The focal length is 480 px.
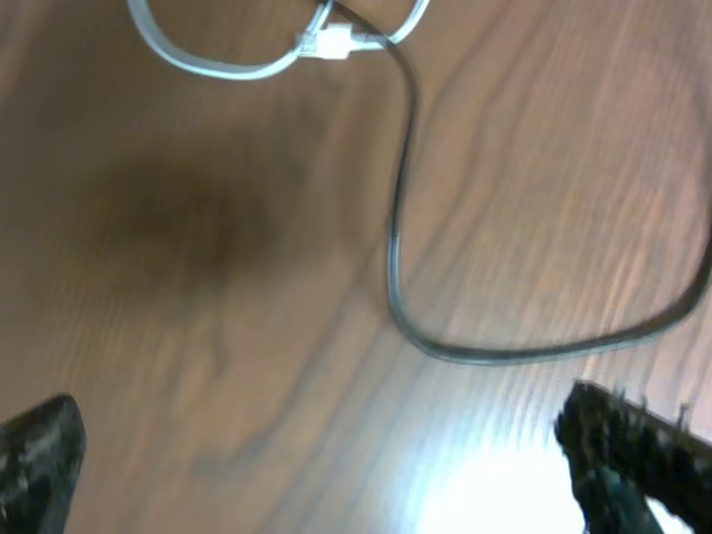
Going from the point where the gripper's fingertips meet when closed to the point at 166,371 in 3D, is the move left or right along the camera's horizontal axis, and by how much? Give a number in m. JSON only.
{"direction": "left", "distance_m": 0.089}

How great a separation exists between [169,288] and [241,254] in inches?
1.65

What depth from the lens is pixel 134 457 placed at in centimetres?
23.7

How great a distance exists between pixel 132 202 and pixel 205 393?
11.0cm

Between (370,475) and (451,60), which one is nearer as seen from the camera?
(370,475)

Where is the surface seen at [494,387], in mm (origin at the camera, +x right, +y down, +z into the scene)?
(70, 61, 252)

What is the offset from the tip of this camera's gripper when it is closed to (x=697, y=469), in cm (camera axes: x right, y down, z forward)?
(5.5, -0.7, -2.6)

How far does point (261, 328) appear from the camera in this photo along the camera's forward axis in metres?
0.248

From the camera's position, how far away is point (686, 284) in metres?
0.264

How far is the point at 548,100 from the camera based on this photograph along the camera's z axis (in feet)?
0.889

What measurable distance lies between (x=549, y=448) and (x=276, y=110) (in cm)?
22.6

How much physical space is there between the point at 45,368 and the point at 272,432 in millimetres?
125

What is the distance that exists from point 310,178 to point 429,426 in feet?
0.467

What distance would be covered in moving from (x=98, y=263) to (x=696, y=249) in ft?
1.035

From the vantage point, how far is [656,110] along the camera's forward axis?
27.3 centimetres

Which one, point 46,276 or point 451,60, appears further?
point 451,60

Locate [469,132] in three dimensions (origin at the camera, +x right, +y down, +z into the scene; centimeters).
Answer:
(6.1, -7.3, 26.6)

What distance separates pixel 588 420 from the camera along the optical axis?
91 millimetres

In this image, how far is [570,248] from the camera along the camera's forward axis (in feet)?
0.861

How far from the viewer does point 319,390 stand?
247 millimetres

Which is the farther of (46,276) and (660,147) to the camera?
(660,147)

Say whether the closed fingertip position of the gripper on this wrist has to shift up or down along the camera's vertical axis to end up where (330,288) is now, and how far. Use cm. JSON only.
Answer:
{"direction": "up", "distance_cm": 2.3}

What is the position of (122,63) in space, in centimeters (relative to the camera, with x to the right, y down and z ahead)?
(-13.3, -11.6, 26.0)

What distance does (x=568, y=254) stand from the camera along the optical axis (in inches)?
10.31

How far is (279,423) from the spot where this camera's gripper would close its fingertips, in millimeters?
159
